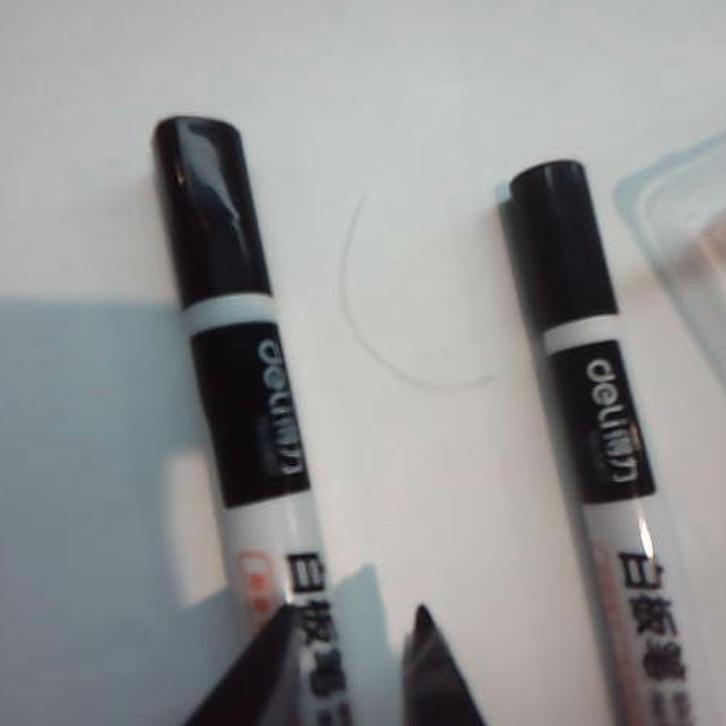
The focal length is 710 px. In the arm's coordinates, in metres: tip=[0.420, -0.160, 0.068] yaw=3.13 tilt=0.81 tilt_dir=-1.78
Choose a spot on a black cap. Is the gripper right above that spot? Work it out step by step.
Black cap: pixel (199, 150)
Where the gripper would land: (339, 625)
Gap right in the image ≈ -0.028 m
Gap up in the image ≈ 0.072 m
Image right, in the arm's axes = (cos(yaw), sin(yaw)) = (cos(3.13), sin(3.13)) = (-1.000, 0.012)
Image up, in the arm's axes = (-sin(yaw), cos(yaw)) = (-0.012, -1.000)
Move = gap right × image right + gap up × image up = -0.028 × (-1.000, 0.012) + 0.072 × (-0.012, -1.000) = (0.027, -0.072) m
Target = tip + move = (0.420, -0.160) + (0.027, -0.072) = (0.447, -0.232) m
Length of the move = √(0.027² + (-0.072)²) = 0.077 m
Lined up (within 0.02 m)? 0.077 ≥ 0.02, so no
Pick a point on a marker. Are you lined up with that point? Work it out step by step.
Marker: pixel (564, 283)
Where the gripper would land: (339, 625)
Gap right in the image ≈ 0.037 m
Gap up in the image ≈ 0.058 m
Image right, in the arm's axes = (cos(yaw), sin(yaw)) = (cos(3.13), sin(3.13)) = (-1.000, 0.012)
Image up, in the arm's axes = (-sin(yaw), cos(yaw)) = (-0.012, -1.000)
Move = gap right × image right + gap up × image up = 0.037 × (-1.000, 0.012) + 0.058 × (-0.012, -1.000) = (-0.038, -0.058) m
Target = tip + move = (0.420, -0.160) + (-0.038, -0.058) = (0.382, -0.218) m
Length of the move = √((-0.038)² + (-0.058)²) = 0.069 m
Lined up (within 0.02 m)? 0.069 ≥ 0.02, so no
